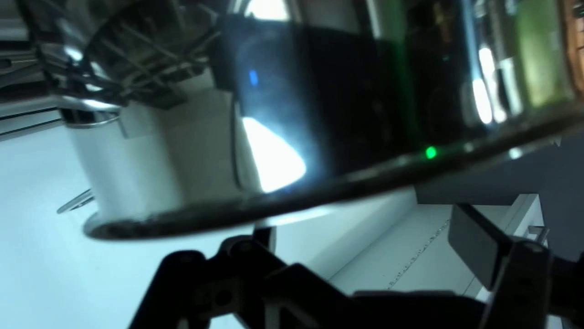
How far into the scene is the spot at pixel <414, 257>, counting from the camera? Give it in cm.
74 cm
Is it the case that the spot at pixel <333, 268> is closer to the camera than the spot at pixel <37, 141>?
no
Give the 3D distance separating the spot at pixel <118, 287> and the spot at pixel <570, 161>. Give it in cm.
91 cm
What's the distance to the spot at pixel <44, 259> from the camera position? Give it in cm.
42 cm
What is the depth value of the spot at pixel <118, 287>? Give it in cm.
47 cm
